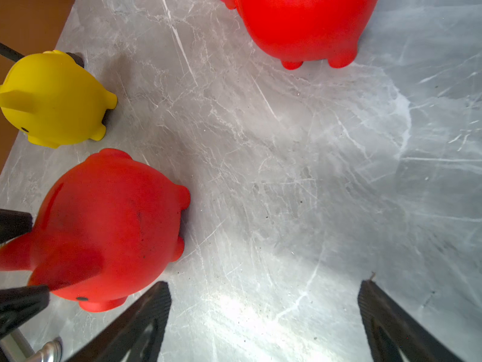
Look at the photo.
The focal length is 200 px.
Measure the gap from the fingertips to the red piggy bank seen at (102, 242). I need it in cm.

Close to 12.3 cm.

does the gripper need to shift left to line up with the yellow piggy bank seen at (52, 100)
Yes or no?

yes

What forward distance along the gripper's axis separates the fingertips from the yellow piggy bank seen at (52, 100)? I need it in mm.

About 204 mm along the axis.

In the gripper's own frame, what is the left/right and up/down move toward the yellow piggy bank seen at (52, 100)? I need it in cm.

It's 27.0 cm left and 5.4 cm up.

